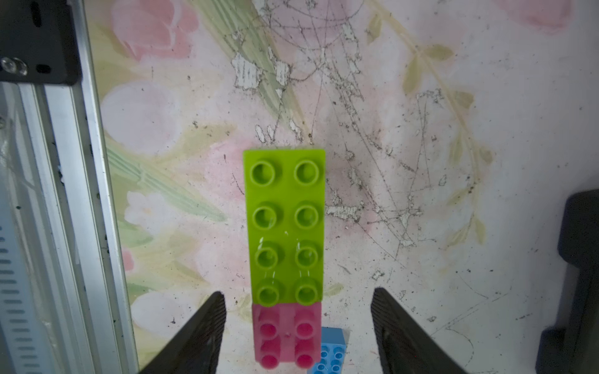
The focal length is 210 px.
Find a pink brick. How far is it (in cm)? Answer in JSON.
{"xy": [288, 330], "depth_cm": 9.5}
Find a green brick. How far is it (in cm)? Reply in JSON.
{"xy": [284, 173], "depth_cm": 8.1}
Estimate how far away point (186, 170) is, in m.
0.195
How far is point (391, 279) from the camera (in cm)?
22.8
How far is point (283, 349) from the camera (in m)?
0.096
